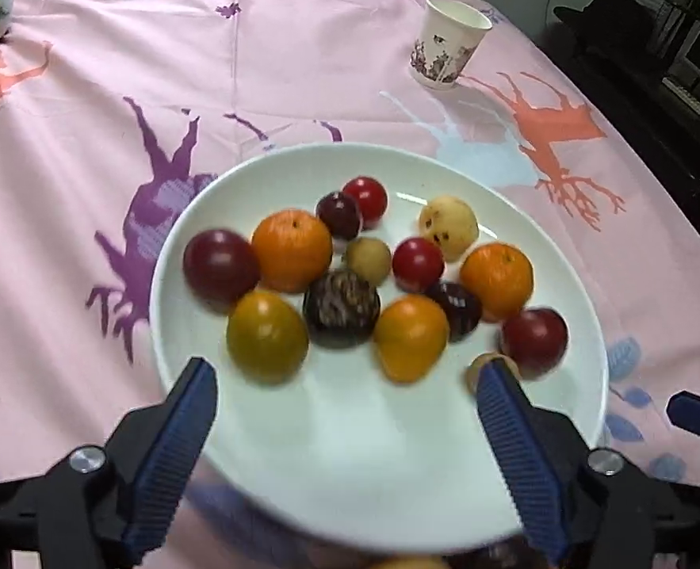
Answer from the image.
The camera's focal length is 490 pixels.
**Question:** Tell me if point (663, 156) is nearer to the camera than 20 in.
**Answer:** No.

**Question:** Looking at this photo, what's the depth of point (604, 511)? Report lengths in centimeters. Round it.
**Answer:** 7 cm.

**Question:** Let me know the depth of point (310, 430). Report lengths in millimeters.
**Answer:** 227 mm.

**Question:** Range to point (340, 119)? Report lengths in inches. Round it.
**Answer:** 16 in.

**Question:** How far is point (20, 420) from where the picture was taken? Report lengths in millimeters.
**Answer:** 192 mm.

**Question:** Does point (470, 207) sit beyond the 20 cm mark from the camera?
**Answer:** Yes.

